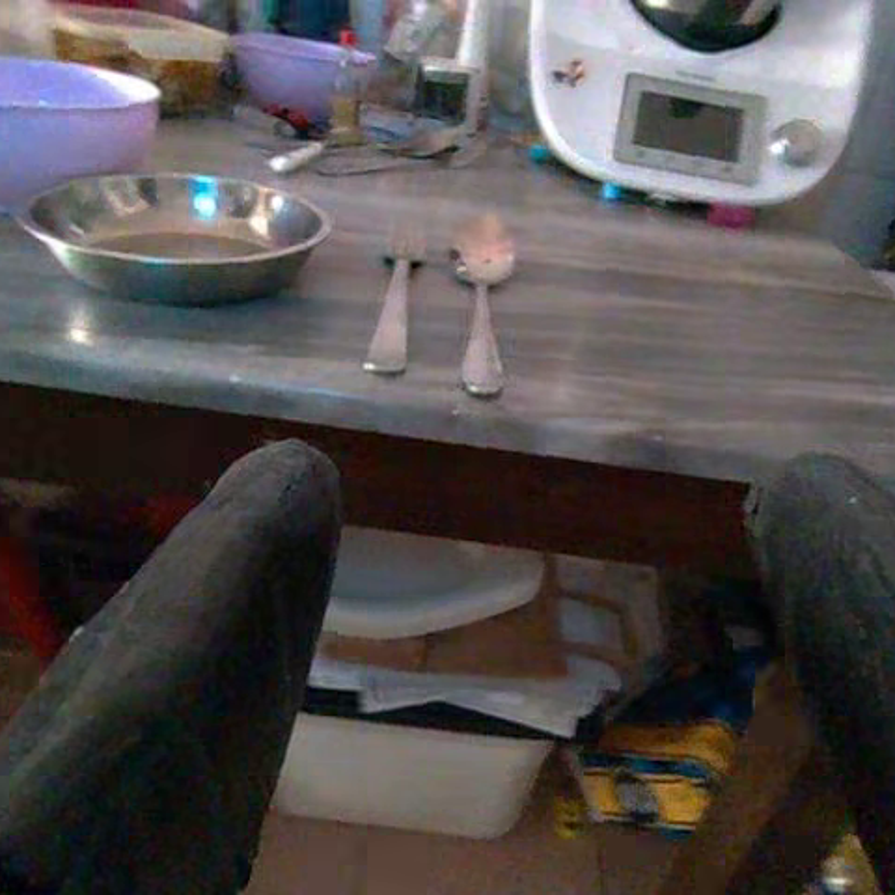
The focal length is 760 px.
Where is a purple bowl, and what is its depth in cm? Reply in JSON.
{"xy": [289, 73], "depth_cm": 65.0}
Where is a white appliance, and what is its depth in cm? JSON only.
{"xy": [744, 125], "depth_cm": 62.9}
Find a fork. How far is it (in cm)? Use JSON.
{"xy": [405, 247], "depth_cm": 43.2}
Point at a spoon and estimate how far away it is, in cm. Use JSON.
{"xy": [483, 250], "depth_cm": 42.6}
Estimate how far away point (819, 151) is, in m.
0.630
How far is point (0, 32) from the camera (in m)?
0.532
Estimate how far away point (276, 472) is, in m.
0.085
